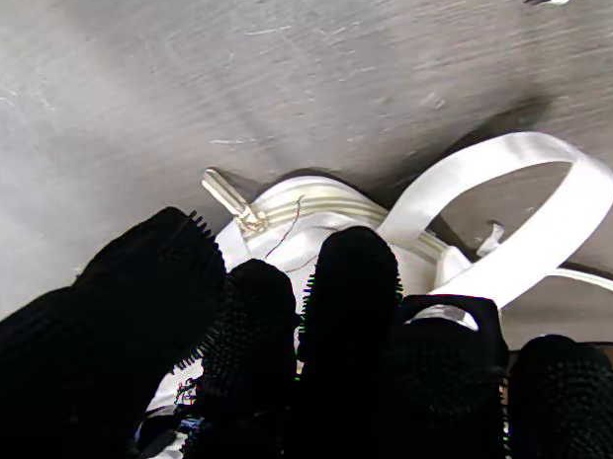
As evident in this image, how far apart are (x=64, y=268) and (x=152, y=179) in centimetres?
15.6

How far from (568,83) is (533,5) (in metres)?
0.03

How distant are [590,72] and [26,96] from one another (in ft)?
0.79

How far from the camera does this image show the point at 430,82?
200 millimetres

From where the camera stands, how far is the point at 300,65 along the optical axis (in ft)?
0.69

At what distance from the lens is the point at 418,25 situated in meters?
0.18

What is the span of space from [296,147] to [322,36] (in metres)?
0.06

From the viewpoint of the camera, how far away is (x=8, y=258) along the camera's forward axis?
1.319ft

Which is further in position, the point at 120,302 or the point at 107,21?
the point at 107,21

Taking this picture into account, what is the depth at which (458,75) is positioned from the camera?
0.20 m

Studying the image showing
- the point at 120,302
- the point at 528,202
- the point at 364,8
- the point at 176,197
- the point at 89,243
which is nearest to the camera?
the point at 120,302

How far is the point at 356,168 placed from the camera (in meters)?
0.24

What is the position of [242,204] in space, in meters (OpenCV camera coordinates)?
(-0.032, -0.012, 0.274)

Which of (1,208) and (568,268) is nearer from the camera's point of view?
(568,268)

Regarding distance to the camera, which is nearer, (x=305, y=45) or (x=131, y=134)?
(x=305, y=45)

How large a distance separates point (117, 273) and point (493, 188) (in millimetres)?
188

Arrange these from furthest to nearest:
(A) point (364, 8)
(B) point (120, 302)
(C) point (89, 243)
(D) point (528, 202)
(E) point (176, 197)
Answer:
(C) point (89, 243) > (E) point (176, 197) > (D) point (528, 202) > (A) point (364, 8) > (B) point (120, 302)

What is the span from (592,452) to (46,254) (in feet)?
1.24

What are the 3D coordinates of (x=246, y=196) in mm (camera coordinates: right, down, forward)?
(-30, -16, 276)

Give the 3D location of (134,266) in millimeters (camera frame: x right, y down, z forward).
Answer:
(-25, 5, 79)

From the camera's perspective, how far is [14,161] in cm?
30.4

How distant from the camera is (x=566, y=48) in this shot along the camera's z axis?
0.584 ft

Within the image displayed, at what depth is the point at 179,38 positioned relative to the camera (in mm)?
213
